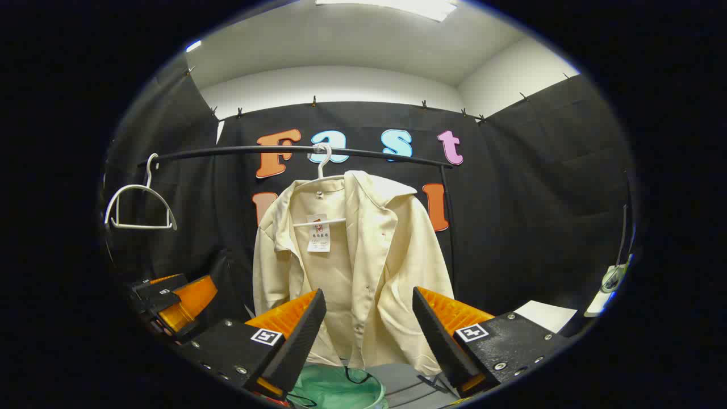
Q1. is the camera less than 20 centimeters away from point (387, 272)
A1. No.

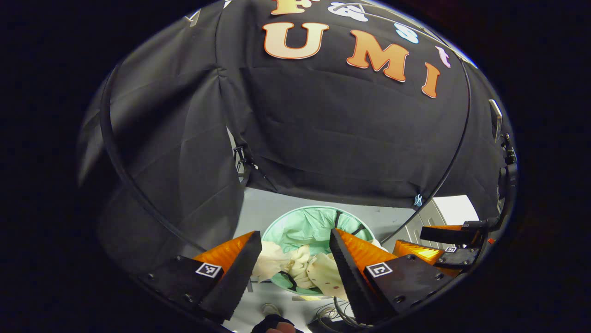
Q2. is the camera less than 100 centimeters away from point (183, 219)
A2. Yes.

